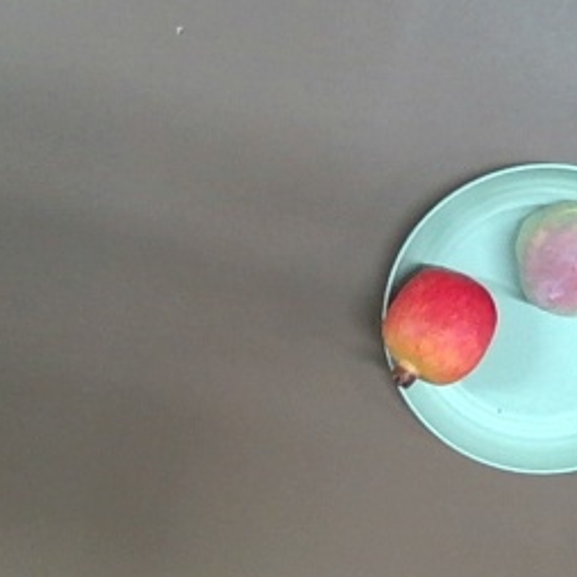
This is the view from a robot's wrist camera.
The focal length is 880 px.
Q1. Pulling a string tight with the red fruit at <441, 319> as the anchor and the pink-and-yellow-green peach-like fruit at <566, 246> as the far end, which way does it stretch in the image, right or left? Answer in JSON.
A1. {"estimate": "right"}

Q2. Were the red fruit at <441, 319> swapped with the pink-and-yellow-green peach-like fruit at <566, 246>, would the red fruit at <441, 319> move toward the right side of the frame? Answer in JSON.
A2. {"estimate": "yes"}

Q3. If you ran np.flipud on the photo, which side would the green plate at <566, 394> appear on, left or right? Answer in JSON.
A3. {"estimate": "right"}

